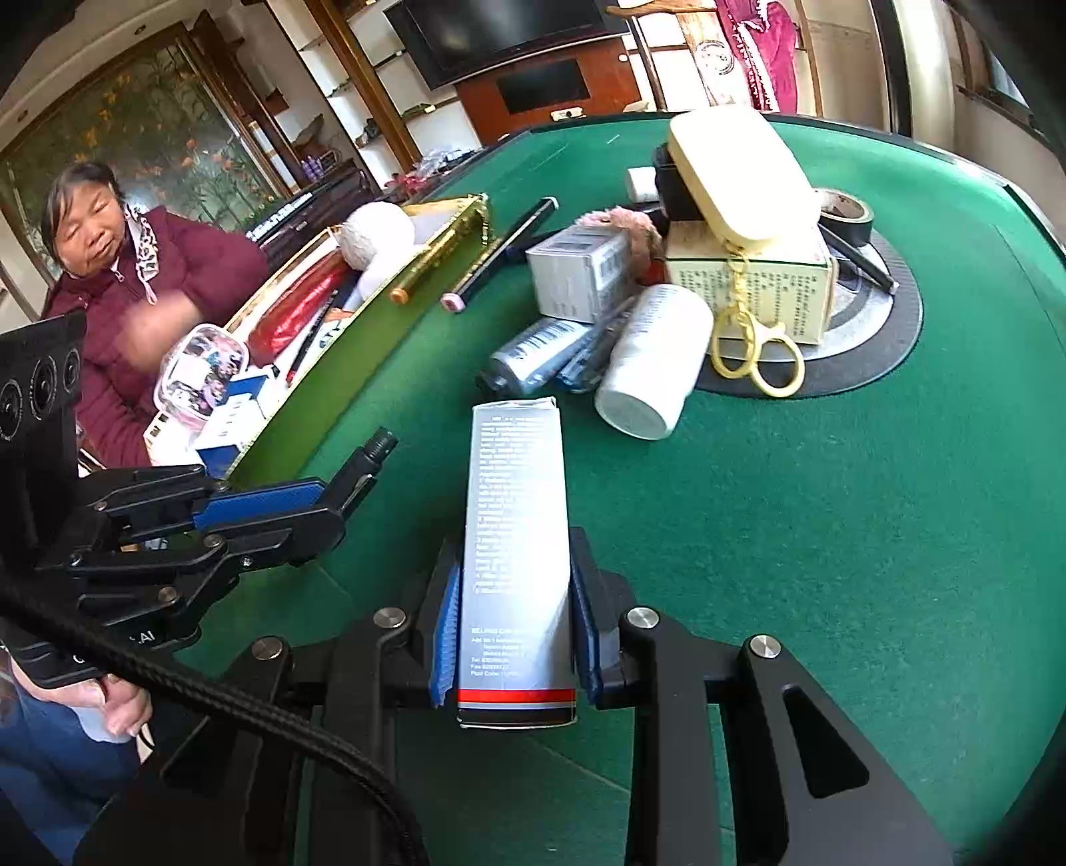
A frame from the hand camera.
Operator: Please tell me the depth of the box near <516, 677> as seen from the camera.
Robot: about 7.8 cm
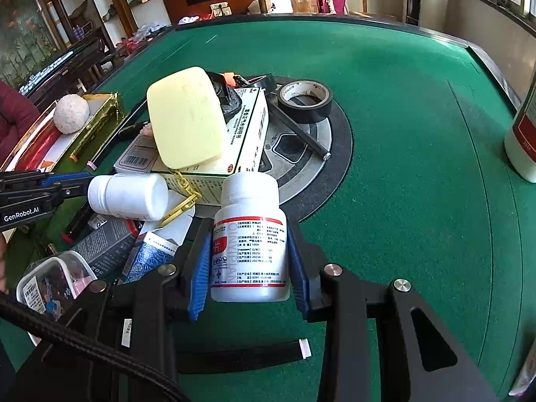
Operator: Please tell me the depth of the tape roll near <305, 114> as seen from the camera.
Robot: about 21.9 cm
